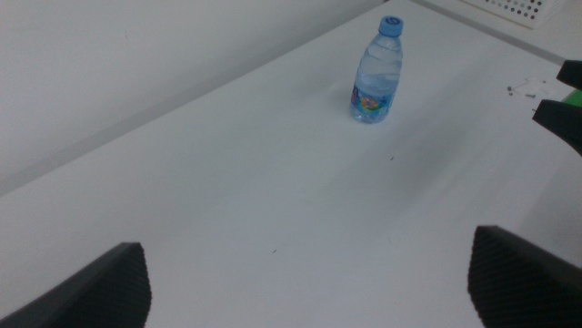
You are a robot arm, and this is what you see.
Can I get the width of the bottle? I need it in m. 0.061 m
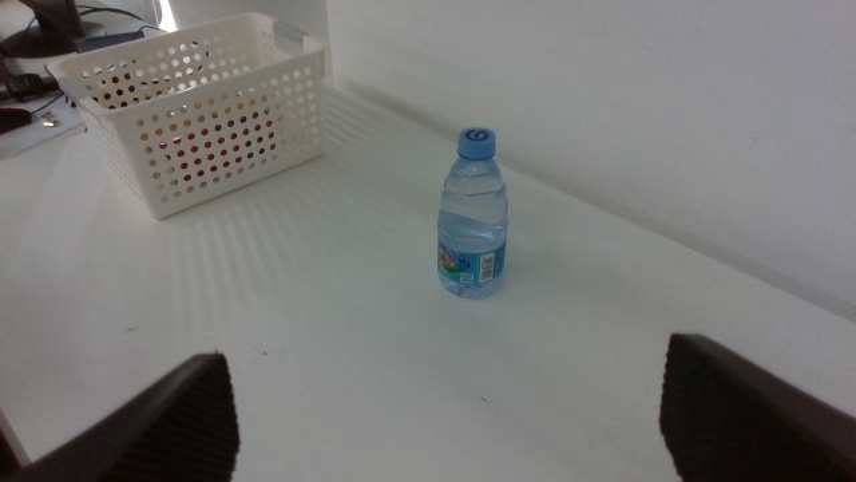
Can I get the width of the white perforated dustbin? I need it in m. 0.262 m
